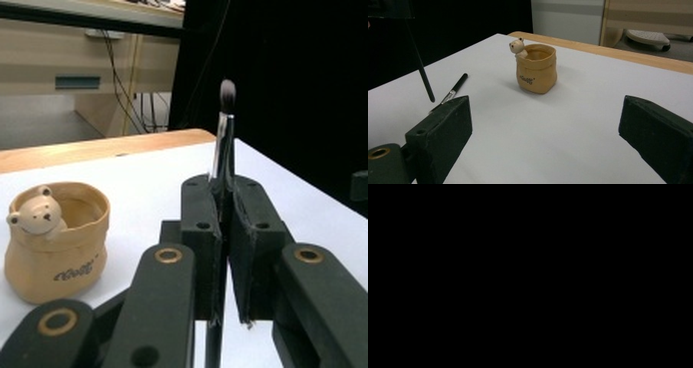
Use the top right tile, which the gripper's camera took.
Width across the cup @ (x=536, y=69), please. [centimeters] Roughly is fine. roughly 8 cm
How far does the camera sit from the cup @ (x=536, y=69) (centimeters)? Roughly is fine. The depth is 30 cm.
